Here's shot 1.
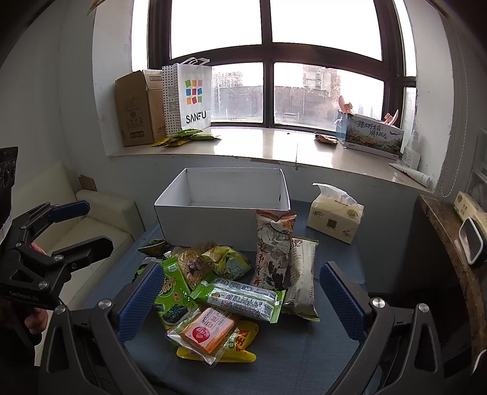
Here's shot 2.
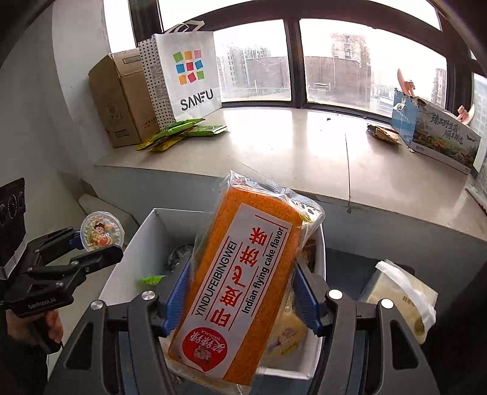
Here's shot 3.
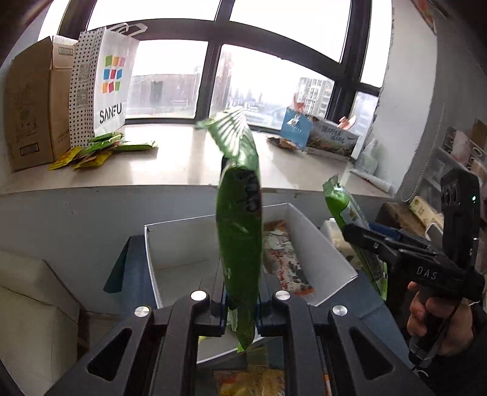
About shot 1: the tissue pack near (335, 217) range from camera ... 415 mm
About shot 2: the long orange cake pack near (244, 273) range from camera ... 101 mm
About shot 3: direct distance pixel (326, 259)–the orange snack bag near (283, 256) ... 82 mm
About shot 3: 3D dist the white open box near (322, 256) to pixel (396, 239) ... 163 mm
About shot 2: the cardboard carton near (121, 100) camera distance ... 480 mm
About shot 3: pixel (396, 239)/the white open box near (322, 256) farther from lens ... the white open box near (322, 256)
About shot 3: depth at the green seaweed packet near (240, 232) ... 58 mm
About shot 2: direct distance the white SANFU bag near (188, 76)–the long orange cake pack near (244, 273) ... 751 mm
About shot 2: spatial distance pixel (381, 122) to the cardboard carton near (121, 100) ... 963 mm
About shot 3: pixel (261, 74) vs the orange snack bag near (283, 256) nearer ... the orange snack bag near (283, 256)
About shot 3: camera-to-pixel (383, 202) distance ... 585 mm
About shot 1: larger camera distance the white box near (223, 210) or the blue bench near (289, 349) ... the white box
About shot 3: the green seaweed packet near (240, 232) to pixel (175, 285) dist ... 305 mm
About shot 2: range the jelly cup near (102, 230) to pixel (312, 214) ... 186 mm
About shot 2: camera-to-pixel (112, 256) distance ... 138 mm
